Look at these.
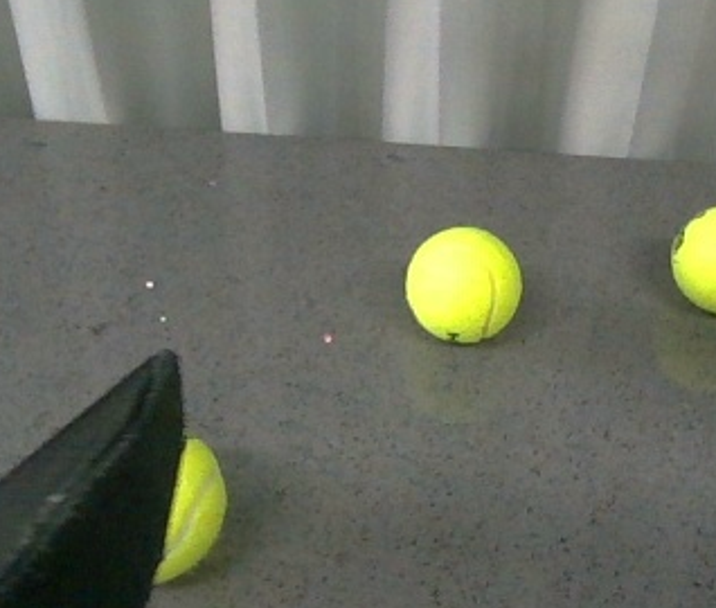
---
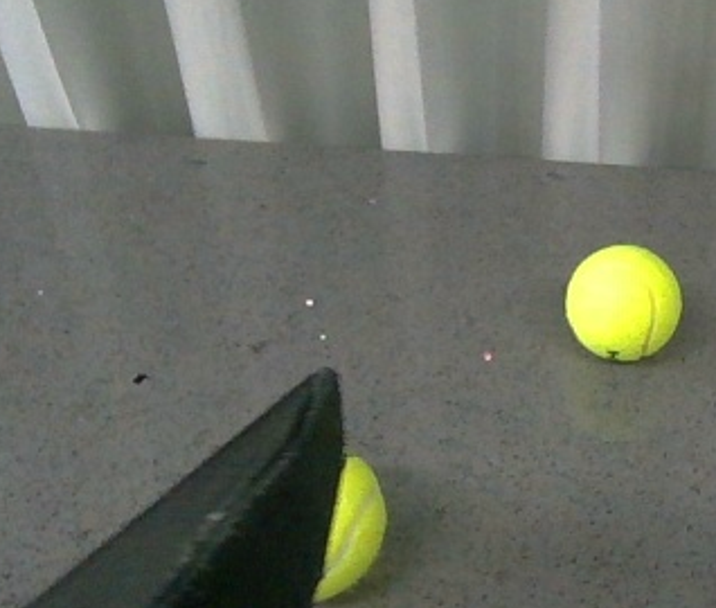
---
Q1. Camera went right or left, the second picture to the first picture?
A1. right

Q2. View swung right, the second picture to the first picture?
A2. yes

